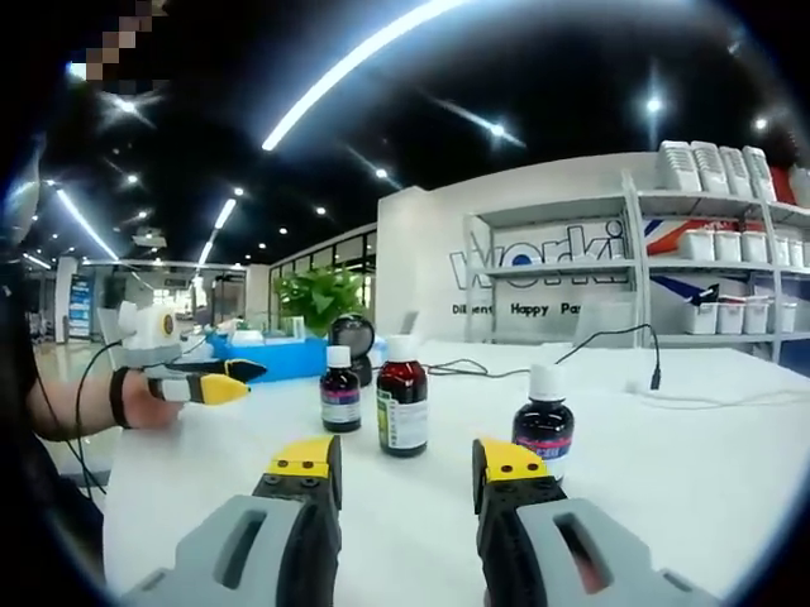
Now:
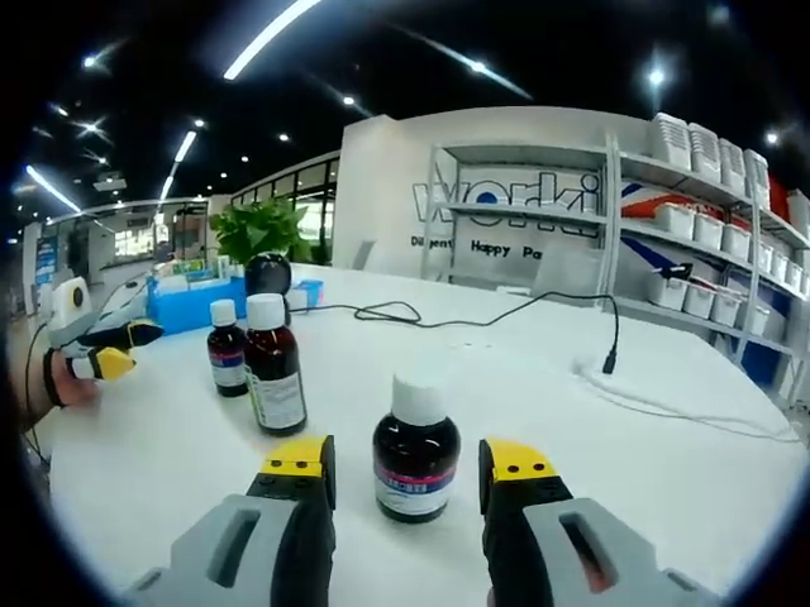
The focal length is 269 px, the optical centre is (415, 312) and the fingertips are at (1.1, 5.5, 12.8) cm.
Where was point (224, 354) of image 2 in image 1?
[341, 392]
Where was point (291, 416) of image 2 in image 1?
[422, 438]
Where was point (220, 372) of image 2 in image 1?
[333, 409]
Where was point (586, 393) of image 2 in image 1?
[641, 407]
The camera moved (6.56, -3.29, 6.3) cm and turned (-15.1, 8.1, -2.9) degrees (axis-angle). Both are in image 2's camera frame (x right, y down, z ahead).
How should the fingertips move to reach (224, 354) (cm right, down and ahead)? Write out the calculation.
Same point in image 1: (341, 392)
Lens distortion: too large to triangulate
Depth by eye: about 21.6 cm
Right of the camera: about -19.0 cm
Down from the camera: about 4.2 cm
Offset = (right, down, depth) - fingertips = (-19.0, 4.2, 21.6) - (1.1, 5.5, 12.8) = (-20.1, -1.3, 8.8) cm
Between the fingers? no
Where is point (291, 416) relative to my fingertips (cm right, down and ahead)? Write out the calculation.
Same point in image 1: (422, 438)
Lens distortion: too large to triangulate
Depth by eye: about 18.8 cm
Right of the camera: about -10.0 cm
Down from the camera: about 8.4 cm
Offset = (right, down, depth) - fingertips = (-10.0, 8.4, 18.8) - (1.1, 5.5, 12.8) = (-11.1, 2.9, 6.0) cm
Between the fingers? no
